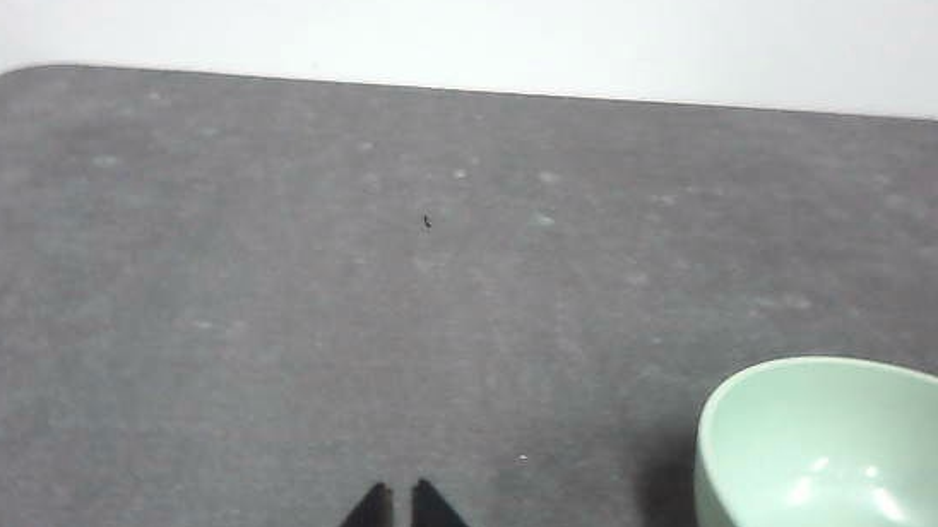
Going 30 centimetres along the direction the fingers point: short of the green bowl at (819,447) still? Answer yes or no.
no
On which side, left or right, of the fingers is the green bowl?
right
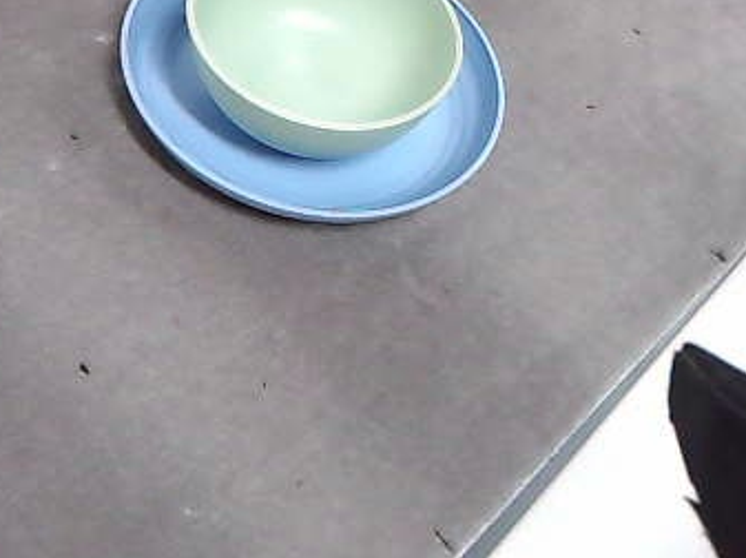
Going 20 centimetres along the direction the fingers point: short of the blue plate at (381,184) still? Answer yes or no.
yes
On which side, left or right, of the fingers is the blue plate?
right
